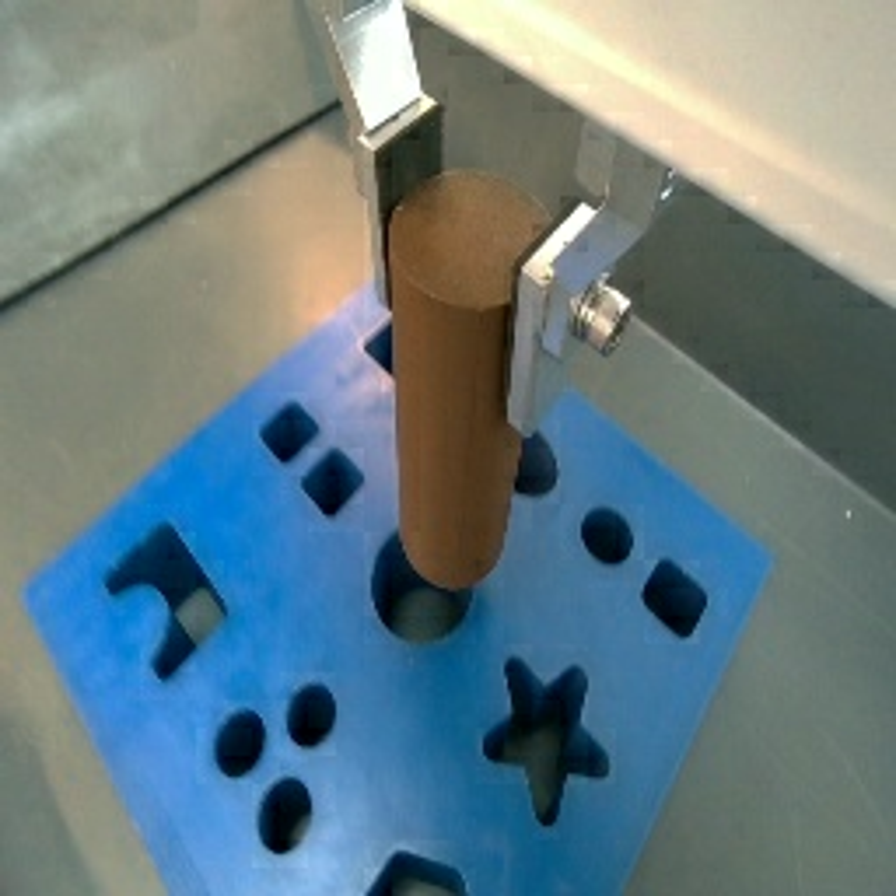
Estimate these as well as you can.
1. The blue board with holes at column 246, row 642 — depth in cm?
21.6 cm
